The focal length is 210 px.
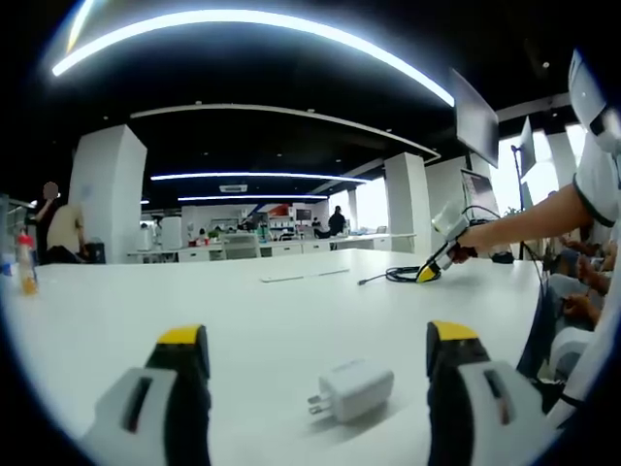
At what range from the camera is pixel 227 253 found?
2.14m

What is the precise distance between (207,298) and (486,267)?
79.0cm

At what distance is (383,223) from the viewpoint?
5.77 meters

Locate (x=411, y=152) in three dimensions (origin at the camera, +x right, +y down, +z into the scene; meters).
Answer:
(2.433, -1.995, 4.439)

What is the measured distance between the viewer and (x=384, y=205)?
18.812ft

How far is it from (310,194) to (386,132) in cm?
335.5

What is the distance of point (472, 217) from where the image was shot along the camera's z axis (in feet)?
2.30

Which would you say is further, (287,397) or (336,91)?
(336,91)

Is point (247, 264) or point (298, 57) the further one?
point (298, 57)

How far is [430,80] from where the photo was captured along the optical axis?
1.60 m

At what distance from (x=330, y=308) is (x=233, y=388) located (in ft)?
0.78

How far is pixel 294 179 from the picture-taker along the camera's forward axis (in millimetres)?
5868

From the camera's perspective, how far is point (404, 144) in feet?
13.19

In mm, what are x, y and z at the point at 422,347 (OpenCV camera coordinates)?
(124, 131, 184)

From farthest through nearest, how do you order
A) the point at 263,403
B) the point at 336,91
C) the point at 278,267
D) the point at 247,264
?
the point at 336,91, the point at 247,264, the point at 278,267, the point at 263,403

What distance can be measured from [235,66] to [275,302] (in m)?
2.58

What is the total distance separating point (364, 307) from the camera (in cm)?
34.1

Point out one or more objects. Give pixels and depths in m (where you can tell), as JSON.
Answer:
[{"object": "black cable", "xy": [398, 276]}, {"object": "white table", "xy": [291, 311], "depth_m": 0.342}, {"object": "charger adapter", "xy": [352, 391], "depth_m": 0.093}]
